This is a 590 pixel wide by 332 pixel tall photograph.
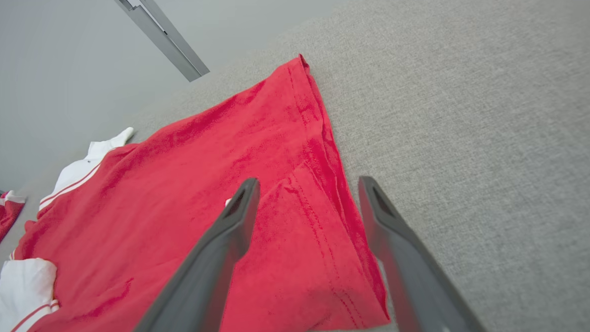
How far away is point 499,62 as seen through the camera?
170mm

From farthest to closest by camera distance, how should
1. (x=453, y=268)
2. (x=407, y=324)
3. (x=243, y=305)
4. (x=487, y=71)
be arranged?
(x=487, y=71)
(x=243, y=305)
(x=453, y=268)
(x=407, y=324)

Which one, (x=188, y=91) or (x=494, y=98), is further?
(x=188, y=91)

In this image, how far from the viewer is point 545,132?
0.133 m

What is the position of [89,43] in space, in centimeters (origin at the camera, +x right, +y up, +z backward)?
(-53.7, 32.1, -63.6)

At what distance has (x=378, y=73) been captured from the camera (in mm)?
213

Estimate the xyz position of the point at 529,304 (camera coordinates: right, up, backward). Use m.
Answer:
(0.102, -0.060, -0.102)

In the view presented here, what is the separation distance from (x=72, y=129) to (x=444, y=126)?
1079 millimetres

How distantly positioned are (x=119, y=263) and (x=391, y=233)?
237 millimetres

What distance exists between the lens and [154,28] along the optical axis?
2.069ft

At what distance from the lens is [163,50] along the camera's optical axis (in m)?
0.672

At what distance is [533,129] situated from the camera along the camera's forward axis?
0.137 metres

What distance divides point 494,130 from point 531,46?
84 mm

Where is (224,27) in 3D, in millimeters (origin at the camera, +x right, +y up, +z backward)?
(-183, 363, -647)

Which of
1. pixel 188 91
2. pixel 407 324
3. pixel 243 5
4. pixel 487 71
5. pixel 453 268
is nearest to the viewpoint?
pixel 407 324

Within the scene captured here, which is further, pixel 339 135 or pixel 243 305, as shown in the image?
pixel 339 135

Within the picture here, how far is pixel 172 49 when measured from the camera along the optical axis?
672 mm

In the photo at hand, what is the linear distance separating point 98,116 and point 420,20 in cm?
94.7

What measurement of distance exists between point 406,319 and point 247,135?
0.195 meters

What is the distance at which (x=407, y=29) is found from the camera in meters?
0.234

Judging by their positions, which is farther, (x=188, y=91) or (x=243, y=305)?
(x=188, y=91)

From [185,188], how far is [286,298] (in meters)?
0.140

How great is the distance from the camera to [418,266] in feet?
0.213
